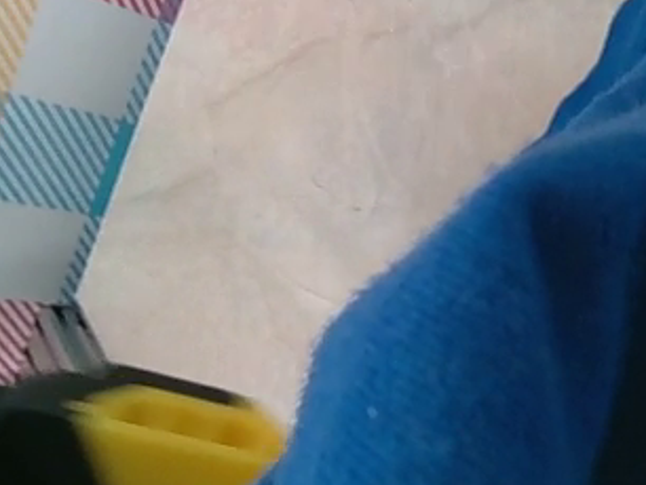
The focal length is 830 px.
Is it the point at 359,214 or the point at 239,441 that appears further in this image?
the point at 359,214

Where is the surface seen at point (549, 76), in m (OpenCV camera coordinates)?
(0.092, -0.067, 0.329)

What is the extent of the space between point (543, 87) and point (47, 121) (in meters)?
0.450

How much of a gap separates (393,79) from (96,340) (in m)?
0.343

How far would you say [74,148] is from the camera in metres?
0.686

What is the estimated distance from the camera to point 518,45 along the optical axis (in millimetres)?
345

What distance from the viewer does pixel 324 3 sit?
466mm

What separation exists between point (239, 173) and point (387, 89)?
0.133 m

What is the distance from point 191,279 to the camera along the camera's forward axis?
539 millimetres

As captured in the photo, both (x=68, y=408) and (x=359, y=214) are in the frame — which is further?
(x=359, y=214)

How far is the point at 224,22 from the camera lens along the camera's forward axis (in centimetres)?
55.3

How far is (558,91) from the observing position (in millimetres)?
325

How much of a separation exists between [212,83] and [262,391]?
213mm

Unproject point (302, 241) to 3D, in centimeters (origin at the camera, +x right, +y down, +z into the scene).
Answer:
(-0.9, -0.1, 44.8)

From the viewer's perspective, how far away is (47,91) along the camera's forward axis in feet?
2.150

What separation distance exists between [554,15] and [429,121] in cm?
7.7

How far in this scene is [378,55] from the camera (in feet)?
1.374

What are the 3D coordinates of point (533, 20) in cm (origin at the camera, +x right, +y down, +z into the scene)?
(8.8, -9.4, 34.1)

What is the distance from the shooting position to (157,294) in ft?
1.871

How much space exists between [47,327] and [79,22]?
25.5 cm
